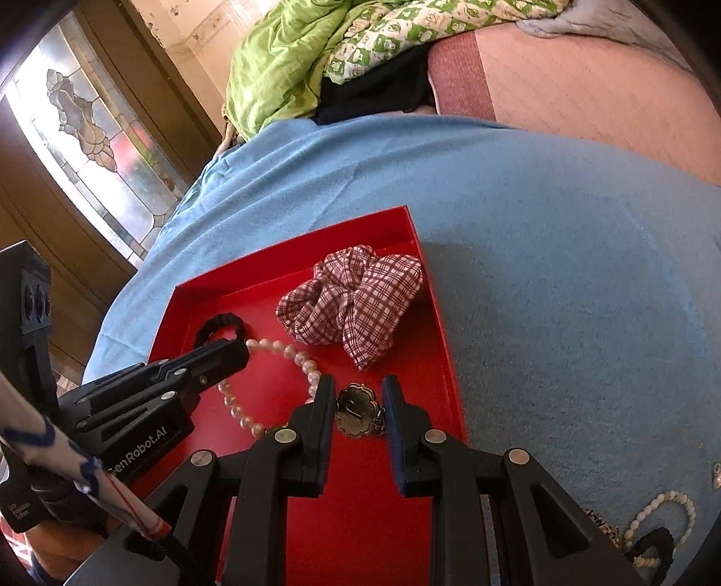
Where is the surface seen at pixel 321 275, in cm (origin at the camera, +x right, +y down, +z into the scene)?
(-2.2, -2.3, 17.6)

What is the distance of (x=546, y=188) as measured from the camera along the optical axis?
20.0cm

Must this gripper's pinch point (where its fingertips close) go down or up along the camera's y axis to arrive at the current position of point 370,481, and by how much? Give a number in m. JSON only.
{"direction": "down", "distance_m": 0.053}

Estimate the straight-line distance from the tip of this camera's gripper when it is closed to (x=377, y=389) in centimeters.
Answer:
2.9

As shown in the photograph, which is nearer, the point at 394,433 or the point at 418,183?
the point at 394,433

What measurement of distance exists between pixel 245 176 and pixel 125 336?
31.9 cm

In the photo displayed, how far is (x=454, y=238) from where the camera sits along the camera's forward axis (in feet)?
0.668

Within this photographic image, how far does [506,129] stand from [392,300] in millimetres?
365

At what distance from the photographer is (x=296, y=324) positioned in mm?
168

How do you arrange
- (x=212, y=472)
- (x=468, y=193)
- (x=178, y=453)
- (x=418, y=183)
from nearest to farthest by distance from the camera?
(x=212, y=472)
(x=178, y=453)
(x=468, y=193)
(x=418, y=183)

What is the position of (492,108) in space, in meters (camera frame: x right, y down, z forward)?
(0.214, -0.315, 0.305)

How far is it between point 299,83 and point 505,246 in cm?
52.3

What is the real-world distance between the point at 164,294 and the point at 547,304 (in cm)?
42.1

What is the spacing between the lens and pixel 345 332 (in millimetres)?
156

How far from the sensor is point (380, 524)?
0.358 feet

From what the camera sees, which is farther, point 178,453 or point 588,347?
point 178,453

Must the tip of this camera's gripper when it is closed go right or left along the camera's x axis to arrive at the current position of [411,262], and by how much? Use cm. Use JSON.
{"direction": "right", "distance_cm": 2.9}

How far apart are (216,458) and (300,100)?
602 mm

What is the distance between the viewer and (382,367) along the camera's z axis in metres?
0.161

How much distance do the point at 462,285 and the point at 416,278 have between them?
0.177ft

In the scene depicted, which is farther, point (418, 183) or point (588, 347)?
point (418, 183)

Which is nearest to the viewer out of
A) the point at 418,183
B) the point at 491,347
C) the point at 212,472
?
the point at 212,472

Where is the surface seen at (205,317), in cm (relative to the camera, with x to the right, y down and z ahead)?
(-15.0, 0.7, 24.6)

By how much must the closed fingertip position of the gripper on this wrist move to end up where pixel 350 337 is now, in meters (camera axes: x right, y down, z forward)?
(-0.004, -0.022, 0.024)

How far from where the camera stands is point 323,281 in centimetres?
17.3

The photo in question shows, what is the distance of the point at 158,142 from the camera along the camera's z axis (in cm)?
65.3

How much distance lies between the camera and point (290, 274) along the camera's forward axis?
236 millimetres
